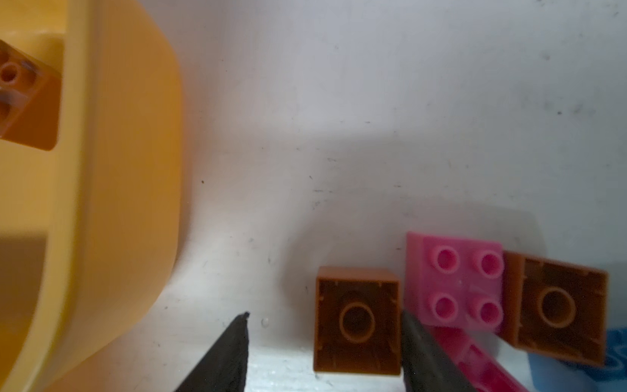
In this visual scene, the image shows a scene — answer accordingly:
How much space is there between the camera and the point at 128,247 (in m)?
0.082

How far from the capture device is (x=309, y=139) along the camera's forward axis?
0.124 m

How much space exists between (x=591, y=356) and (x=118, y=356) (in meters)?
0.195

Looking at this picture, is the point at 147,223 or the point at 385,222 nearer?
the point at 147,223

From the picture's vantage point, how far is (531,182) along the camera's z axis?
116 mm

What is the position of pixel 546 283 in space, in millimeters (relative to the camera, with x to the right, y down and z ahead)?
(92, 32, 98)

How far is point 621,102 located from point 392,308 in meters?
0.146

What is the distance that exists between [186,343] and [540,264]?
153 millimetres

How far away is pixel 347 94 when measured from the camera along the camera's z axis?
125 millimetres

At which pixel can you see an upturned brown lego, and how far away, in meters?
(356, 320), 0.102 meters

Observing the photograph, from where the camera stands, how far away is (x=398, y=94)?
0.123 metres

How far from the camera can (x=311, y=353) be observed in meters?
0.118

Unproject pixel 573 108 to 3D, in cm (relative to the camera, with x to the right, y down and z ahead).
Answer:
(12.7, -4.0, 11.6)

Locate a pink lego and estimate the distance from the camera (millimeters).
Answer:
(455, 280), 99 millimeters

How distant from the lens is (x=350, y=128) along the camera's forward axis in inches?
4.86

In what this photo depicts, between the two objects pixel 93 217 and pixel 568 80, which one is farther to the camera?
pixel 568 80

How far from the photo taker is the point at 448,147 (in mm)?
120

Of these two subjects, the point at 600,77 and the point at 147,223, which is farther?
the point at 600,77

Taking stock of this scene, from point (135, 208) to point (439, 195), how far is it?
0.121m
